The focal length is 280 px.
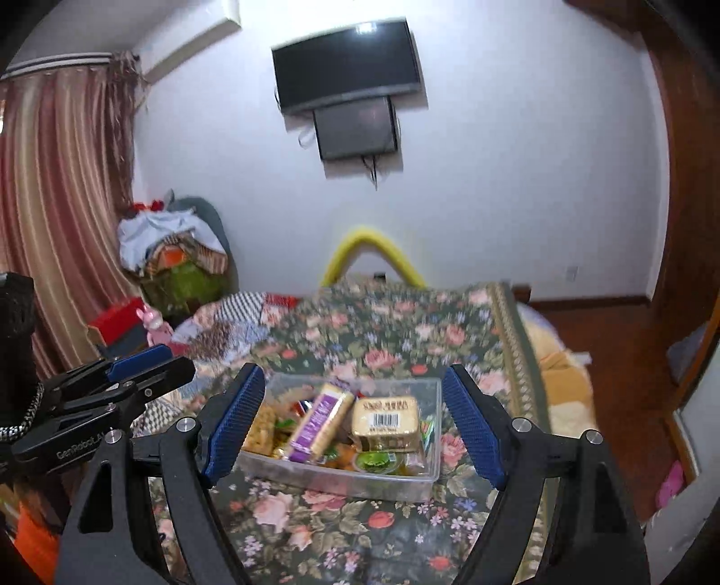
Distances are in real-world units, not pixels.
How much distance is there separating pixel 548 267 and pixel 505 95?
100.9 cm

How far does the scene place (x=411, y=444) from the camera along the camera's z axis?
0.902 feet

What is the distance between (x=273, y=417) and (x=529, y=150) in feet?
5.18

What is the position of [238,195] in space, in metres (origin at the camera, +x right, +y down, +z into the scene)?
(-0.698, -0.638, 1.535)

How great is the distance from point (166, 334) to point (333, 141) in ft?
3.86

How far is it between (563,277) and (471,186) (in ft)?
2.71

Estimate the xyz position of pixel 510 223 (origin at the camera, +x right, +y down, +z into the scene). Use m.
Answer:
(0.864, -0.405, 1.296)

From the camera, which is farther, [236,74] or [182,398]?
[236,74]

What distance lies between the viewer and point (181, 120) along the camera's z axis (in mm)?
1350

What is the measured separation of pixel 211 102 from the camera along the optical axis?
1270 mm

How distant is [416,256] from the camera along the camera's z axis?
1505 mm

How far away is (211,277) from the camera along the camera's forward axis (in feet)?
5.15

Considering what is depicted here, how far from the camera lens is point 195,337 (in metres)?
1.01

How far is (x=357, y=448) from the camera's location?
11.44 inches

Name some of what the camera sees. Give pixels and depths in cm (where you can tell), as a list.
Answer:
- long yellow-and-purple packet [321,425]: 29.9 cm
- floral bedspread [405,333]: 57.5 cm
- clear plastic box [418,484]
- barcode [384,423]: 28.4 cm
- yellow arch [366,236]: 148.6 cm

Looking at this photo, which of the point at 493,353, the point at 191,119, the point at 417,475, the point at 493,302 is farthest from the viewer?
the point at 191,119

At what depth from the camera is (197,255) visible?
1454 millimetres

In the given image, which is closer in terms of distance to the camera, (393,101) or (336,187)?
(393,101)
